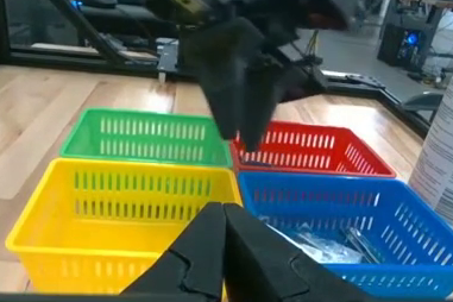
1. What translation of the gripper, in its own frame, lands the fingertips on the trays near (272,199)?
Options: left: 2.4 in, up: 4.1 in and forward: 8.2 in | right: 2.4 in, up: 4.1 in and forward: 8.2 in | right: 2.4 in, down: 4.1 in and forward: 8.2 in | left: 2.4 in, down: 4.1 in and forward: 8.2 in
right: 2.4 in, down: 4.1 in and forward: 8.2 in
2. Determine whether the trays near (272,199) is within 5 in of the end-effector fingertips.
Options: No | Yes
No
